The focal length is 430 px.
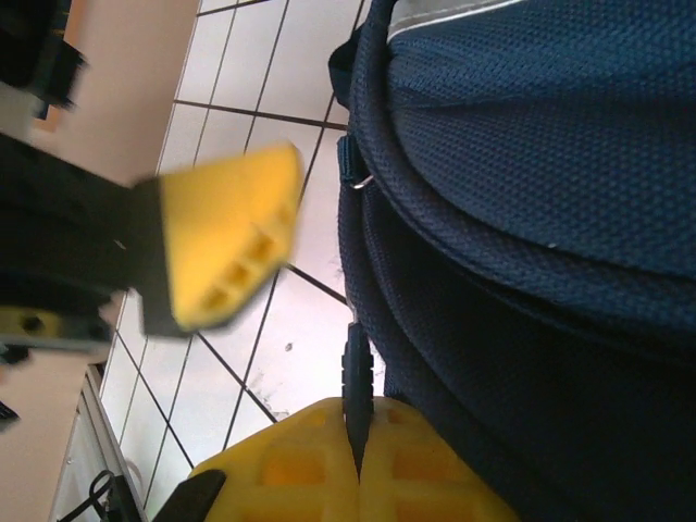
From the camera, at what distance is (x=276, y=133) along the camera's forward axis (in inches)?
13.22

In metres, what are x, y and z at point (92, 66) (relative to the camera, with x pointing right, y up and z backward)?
(-0.300, 0.234, -0.501)

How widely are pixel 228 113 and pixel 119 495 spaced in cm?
40.6

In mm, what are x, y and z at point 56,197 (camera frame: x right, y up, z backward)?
(-94, 22, -137)

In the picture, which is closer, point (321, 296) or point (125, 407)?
point (321, 296)

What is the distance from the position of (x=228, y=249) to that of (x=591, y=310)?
0.314 feet

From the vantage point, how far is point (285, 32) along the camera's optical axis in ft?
1.134

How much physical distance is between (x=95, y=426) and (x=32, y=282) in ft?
1.765

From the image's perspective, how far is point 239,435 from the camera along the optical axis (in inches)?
12.57

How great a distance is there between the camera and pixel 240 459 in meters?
0.067

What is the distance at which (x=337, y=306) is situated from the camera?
26.0 cm

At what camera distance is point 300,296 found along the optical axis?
0.288 meters

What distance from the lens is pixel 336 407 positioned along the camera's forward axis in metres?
0.086

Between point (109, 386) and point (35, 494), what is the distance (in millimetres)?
271

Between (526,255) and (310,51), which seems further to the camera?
(310,51)

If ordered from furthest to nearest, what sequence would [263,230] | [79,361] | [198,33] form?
[79,361], [198,33], [263,230]

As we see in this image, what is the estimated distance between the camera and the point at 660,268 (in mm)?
70

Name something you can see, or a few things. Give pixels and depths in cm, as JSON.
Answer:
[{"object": "bag", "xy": [544, 218], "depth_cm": 8.1}]
